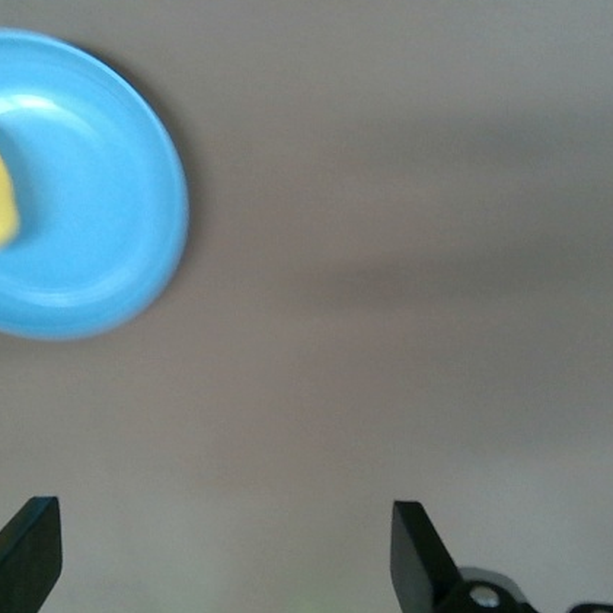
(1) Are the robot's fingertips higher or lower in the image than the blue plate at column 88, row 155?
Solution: Lower
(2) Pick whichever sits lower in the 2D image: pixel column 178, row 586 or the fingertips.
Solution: Pixel column 178, row 586
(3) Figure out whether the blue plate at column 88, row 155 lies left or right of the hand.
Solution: Left
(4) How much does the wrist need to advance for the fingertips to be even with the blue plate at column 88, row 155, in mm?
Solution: 226 mm
